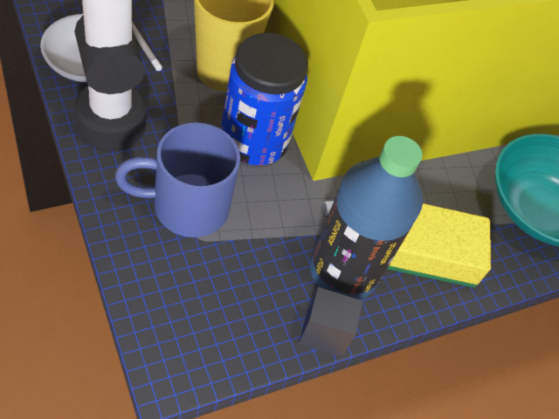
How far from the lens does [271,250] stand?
2.400 feet

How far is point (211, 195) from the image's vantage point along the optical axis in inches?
26.42

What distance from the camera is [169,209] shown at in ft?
2.28

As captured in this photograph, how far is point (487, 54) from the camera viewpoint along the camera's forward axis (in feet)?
2.29

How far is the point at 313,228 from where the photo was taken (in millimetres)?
753

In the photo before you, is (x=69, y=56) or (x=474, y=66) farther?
(x=69, y=56)

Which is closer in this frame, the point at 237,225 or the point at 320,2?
the point at 320,2

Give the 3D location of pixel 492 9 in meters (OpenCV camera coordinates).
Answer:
(0.181, -0.170, 0.643)

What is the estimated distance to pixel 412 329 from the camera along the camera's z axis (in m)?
0.71

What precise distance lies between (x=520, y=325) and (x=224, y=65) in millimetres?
1237

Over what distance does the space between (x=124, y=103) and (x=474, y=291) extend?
0.39 m

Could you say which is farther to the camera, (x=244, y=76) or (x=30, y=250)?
(x=30, y=250)

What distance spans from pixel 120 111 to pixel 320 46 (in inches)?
8.01

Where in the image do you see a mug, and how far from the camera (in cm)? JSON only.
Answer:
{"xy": [194, 166], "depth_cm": 74.8}

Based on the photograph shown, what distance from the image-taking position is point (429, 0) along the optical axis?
3.190ft

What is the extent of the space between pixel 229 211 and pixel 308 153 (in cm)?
11.0

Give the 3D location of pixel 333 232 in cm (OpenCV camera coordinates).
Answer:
(4.6, 2.0, 65.2)

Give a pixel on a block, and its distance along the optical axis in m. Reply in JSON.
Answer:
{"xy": [330, 322], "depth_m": 0.644}

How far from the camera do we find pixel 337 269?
67.6 centimetres
